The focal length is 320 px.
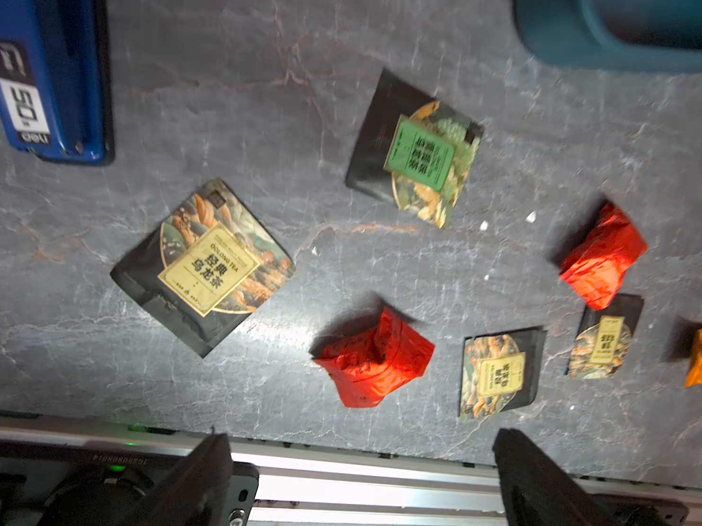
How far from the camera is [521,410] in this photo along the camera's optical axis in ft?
1.057

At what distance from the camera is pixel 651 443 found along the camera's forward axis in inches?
15.40

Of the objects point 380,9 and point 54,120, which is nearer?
point 54,120

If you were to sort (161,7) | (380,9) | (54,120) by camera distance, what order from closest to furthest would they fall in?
(54,120) < (161,7) < (380,9)

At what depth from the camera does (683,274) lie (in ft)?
1.116

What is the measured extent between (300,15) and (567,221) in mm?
269

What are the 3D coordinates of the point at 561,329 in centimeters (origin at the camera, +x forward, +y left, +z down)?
(31.3, -21.4, 6.4)

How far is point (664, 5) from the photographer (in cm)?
25.9

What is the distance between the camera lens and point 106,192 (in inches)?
7.85

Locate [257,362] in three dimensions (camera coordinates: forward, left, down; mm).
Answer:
(245, 70, 71)

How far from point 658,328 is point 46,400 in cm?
56.8

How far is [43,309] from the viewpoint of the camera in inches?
8.04

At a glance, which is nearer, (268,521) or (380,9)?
(380,9)

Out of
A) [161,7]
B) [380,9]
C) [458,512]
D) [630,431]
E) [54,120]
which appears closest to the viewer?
[54,120]

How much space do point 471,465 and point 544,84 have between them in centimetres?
34.1

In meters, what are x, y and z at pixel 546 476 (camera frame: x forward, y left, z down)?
(0.071, -0.045, 0.046)

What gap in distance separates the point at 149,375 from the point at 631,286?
17.72 inches

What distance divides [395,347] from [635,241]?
0.226 m

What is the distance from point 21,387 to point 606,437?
55.3 centimetres

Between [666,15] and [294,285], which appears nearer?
[294,285]

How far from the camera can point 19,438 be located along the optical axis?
0.708 ft

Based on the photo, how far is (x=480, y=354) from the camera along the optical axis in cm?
29.1

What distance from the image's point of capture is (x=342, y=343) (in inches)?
9.39
